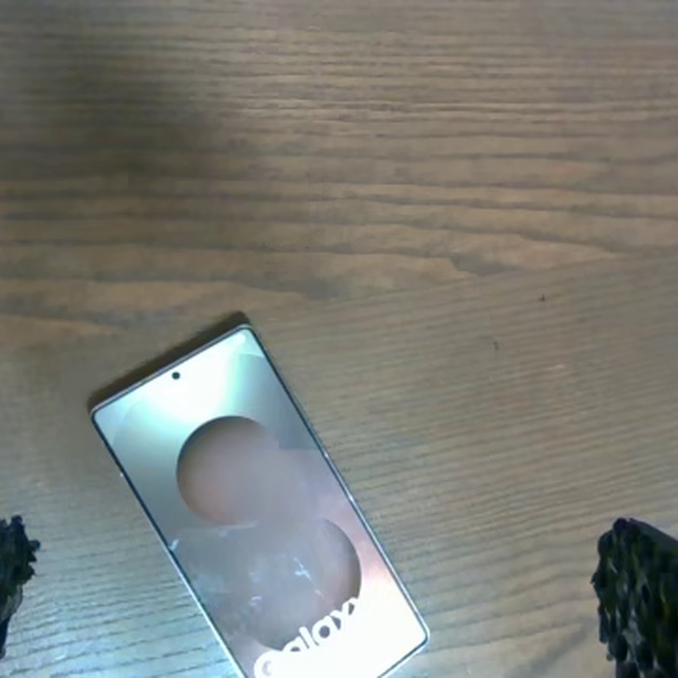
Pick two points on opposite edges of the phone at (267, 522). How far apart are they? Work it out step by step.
True span ≈ 7.7 cm
Endpoints: (181, 573), (341, 480)
Apparent span = sqrt((341 - 181)^2 + (573 - 480)^2) = 185 px
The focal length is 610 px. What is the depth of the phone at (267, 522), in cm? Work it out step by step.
Depth = focal length * true span / apparent span = 610 * 7.7 / 185 = 25.4 cm
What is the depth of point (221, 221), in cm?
27.8
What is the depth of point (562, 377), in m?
0.316
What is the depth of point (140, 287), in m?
0.264
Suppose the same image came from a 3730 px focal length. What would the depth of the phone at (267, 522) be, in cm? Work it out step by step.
Depth = focal length * true span / apparent span = 3730 * 7.7 / 185 = 155.2 cm
